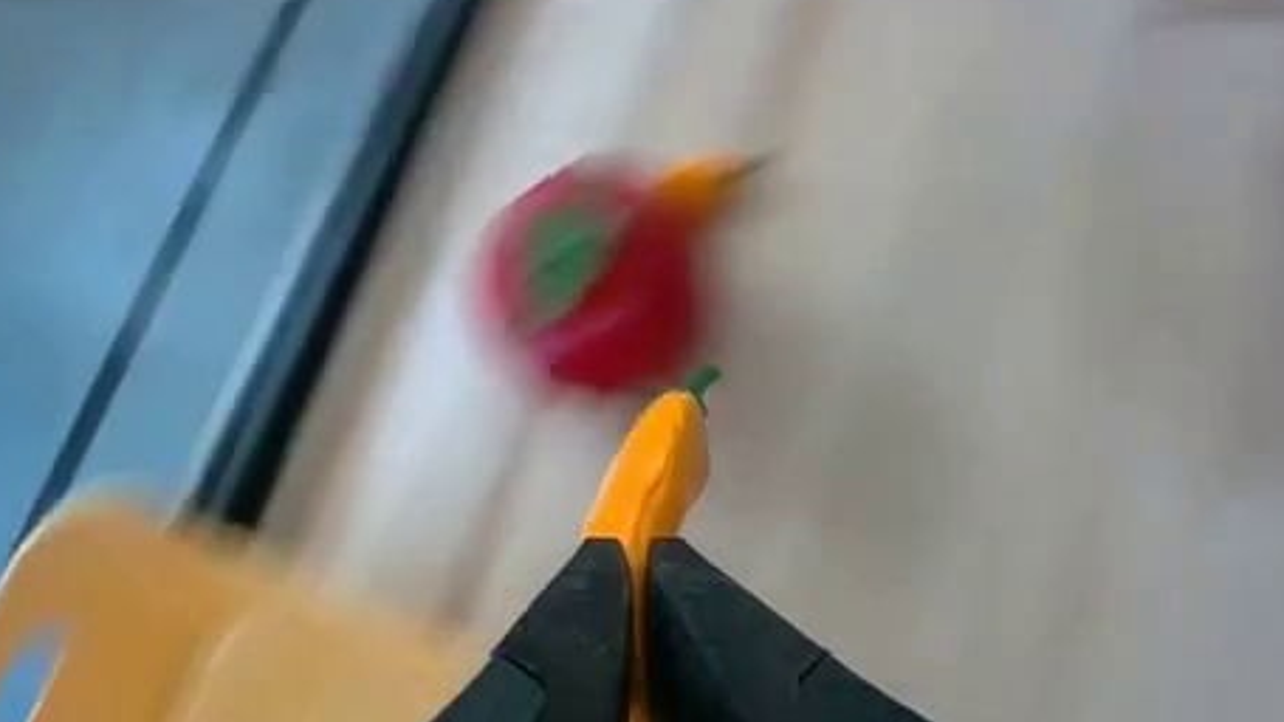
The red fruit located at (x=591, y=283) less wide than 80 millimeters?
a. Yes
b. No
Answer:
a
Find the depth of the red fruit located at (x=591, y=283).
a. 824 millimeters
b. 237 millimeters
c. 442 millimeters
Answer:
b
